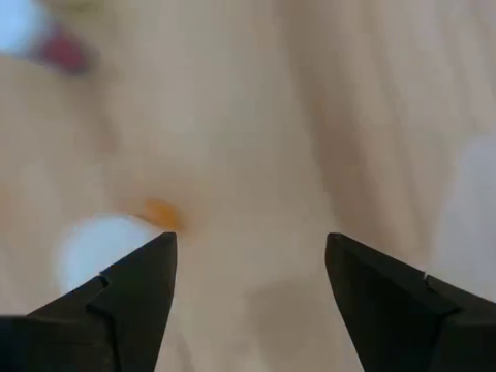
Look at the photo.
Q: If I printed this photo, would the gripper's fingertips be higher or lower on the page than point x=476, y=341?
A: Higher.
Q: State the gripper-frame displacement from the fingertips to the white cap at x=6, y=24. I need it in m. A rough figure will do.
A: 0.10 metres left, 0.07 metres up, 0.06 metres forward.
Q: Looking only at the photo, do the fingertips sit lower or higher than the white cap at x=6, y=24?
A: Lower.
